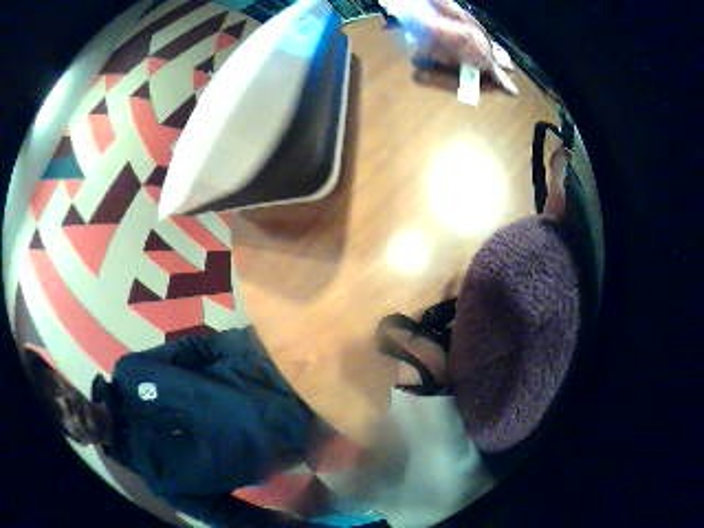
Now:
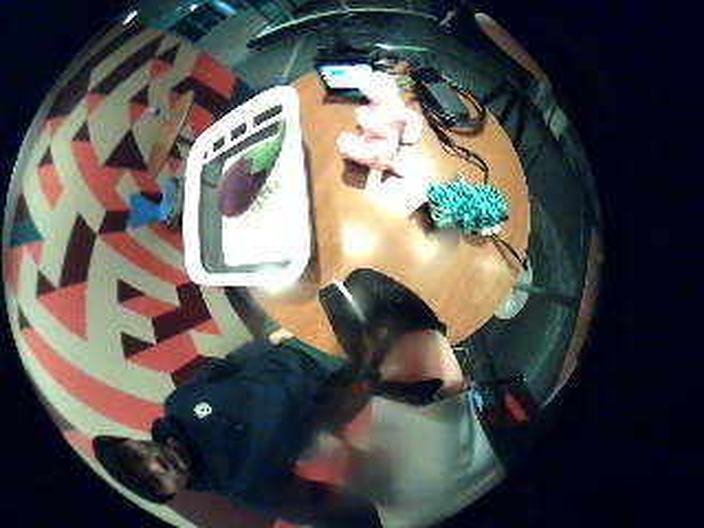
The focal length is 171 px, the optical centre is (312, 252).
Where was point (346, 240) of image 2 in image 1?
[417, 175]
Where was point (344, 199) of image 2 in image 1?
[416, 103]
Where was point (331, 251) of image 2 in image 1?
[376, 195]
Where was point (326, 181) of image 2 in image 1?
[384, 83]
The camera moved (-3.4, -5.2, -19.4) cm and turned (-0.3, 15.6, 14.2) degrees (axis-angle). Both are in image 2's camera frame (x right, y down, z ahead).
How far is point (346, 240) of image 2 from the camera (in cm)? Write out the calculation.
Match in image 1: (417, 175)
Lens distortion: too large to triangulate
Depth by eye ≈ 32.1 cm
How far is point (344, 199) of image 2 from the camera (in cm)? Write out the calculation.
Match in image 1: (416, 103)
Lens distortion: too large to triangulate
Depth by eye ≈ 31.9 cm
